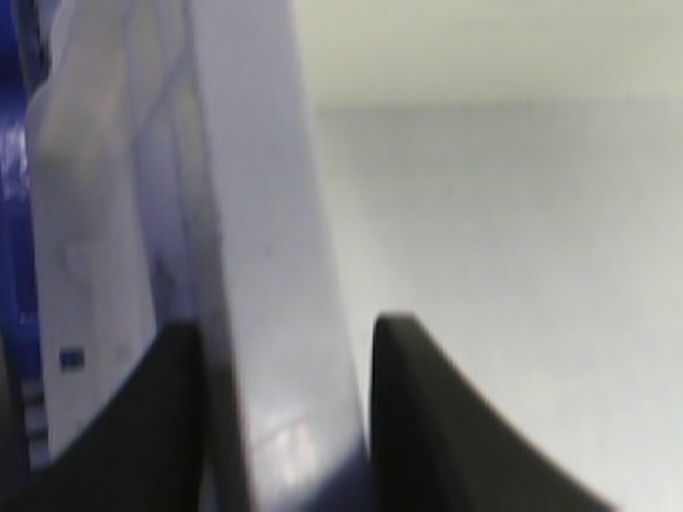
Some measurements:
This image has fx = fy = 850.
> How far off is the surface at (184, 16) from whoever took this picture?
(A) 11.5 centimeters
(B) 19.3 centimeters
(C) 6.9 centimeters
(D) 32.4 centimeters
(A) 11.5 centimeters
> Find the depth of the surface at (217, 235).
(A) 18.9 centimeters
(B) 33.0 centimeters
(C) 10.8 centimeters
(C) 10.8 centimeters
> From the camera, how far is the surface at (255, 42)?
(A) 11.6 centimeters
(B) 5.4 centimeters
(A) 11.6 centimeters
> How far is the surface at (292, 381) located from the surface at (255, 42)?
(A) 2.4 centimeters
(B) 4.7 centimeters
(B) 4.7 centimeters
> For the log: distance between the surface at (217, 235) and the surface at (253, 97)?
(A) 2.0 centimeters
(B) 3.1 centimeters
(A) 2.0 centimeters
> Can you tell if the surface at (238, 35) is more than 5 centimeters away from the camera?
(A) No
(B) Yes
(B) Yes
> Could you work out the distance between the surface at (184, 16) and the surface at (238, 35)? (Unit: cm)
0.8 centimeters
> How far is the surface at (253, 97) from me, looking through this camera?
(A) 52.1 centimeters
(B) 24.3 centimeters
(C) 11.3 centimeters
(C) 11.3 centimeters
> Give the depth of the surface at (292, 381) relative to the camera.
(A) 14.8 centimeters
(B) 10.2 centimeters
(B) 10.2 centimeters
